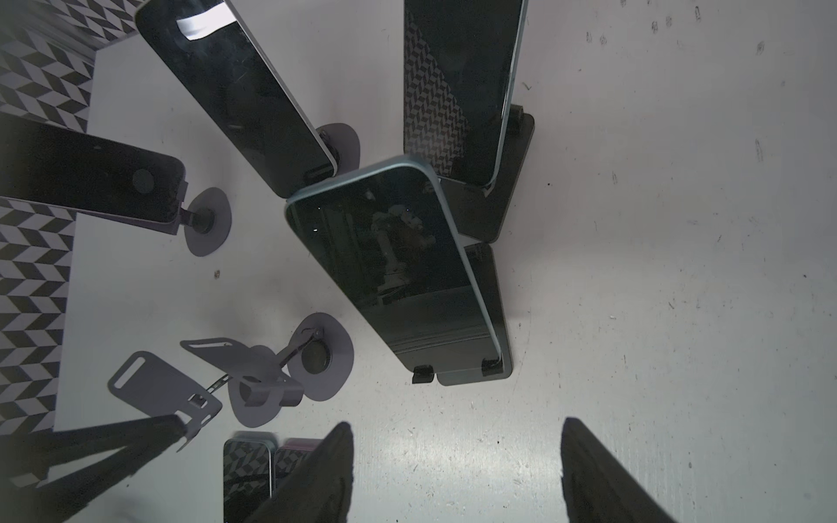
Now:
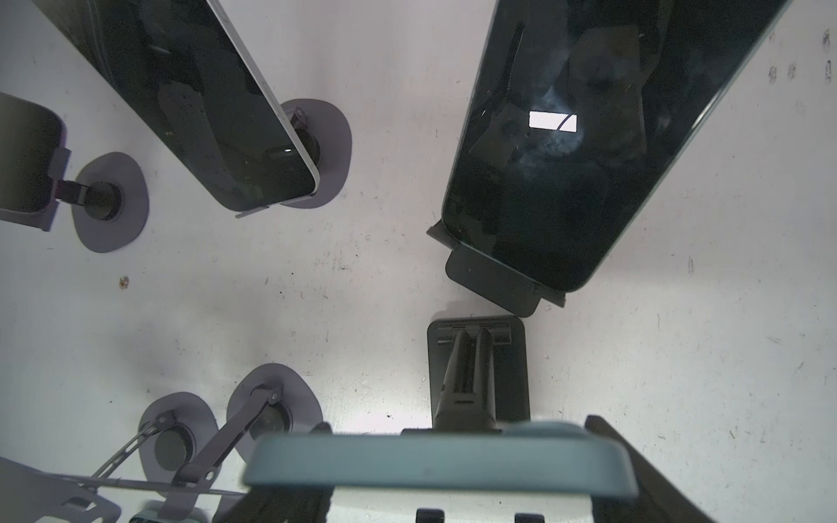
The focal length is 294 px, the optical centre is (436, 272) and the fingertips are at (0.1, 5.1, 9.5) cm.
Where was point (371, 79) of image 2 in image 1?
[369, 101]
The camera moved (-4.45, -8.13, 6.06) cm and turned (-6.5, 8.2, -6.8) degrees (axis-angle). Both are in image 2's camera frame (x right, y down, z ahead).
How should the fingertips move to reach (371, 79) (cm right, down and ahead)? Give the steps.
In image 1: (369, 101)
Lens distortion: small, but non-square pixels can throw off triangulation
Estimated depth: about 23.6 cm
Right of the camera: about -5.3 cm
Down from the camera: about -14.5 cm
Offset = (right, down, depth) - fingertips = (-5.3, -14.5, 23.6) - (0.1, 5.1, 9.5) = (-5.4, -19.6, 14.1) cm
Is that point where the fingertips would close? no
